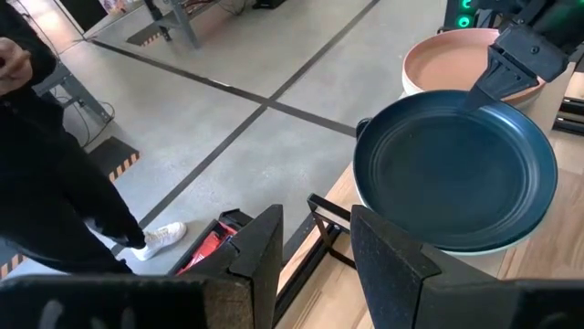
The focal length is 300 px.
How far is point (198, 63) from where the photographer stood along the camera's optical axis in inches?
118.68

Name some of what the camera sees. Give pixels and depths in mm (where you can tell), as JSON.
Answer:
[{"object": "red-and-black box", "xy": [214, 245]}, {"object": "pale green plate", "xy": [484, 251], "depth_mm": 266}]

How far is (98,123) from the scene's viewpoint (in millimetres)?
2669

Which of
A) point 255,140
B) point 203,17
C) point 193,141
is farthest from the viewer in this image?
point 203,17

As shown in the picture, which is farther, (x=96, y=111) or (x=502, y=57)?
(x=96, y=111)

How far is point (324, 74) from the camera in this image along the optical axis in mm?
2405

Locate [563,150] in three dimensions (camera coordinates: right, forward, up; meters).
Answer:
(0.471, 0.510, 0.029)

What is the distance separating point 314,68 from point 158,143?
4.620 ft

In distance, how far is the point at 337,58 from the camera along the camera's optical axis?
2505 millimetres

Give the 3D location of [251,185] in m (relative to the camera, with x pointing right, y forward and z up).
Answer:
(-0.258, 1.801, -0.116)

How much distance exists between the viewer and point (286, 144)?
1.964 meters

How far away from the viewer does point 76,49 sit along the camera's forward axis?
4.132 m

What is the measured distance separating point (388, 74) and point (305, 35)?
1.091 meters

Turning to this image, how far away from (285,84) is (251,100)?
0.311 metres

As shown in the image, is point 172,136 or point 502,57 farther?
point 172,136

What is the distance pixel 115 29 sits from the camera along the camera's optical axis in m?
4.308

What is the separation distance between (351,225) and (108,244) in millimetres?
2066

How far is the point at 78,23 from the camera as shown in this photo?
4.238 m
